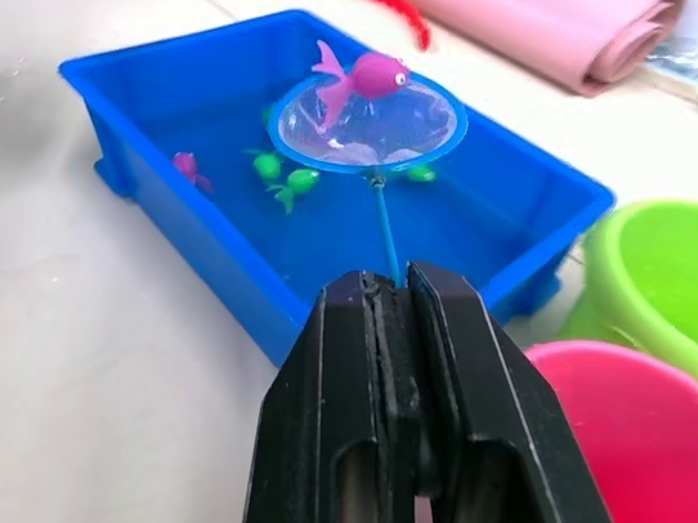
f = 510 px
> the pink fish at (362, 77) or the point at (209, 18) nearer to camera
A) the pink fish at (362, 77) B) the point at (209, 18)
A
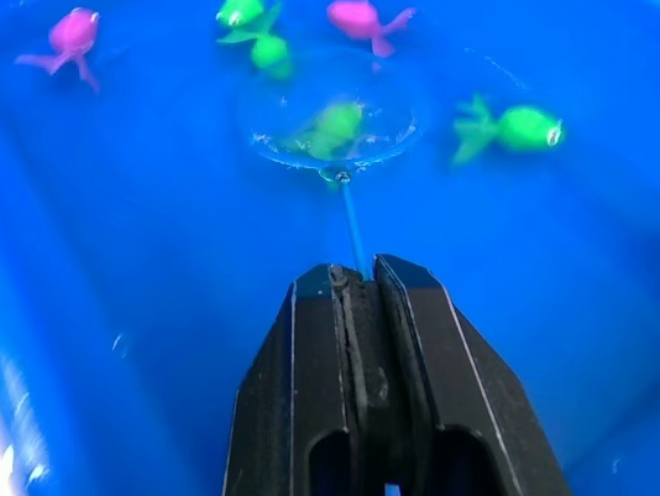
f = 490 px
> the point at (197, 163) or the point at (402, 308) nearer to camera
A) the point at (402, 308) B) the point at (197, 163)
A
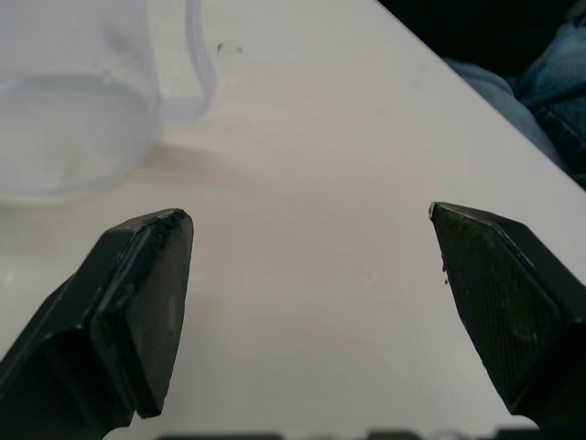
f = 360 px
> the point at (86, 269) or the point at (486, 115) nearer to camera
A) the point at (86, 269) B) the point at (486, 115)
A
